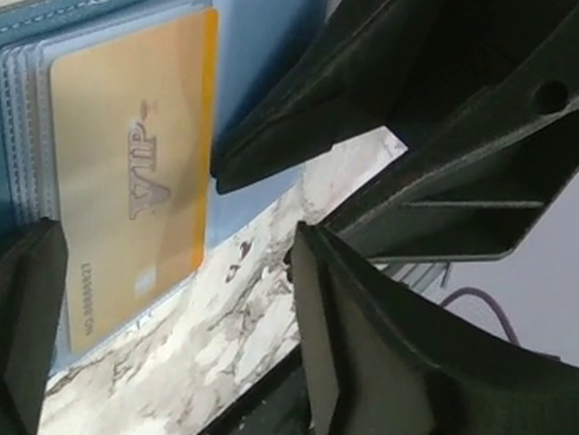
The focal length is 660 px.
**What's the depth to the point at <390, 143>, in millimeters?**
around 414 mm

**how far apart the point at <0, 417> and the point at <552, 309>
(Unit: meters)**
around 0.760 m

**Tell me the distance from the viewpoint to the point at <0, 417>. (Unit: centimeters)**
around 10.2 cm

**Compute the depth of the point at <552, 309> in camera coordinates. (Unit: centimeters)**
around 78.1 cm

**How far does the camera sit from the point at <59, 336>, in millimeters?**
around 165 mm

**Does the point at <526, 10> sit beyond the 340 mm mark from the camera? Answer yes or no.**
no

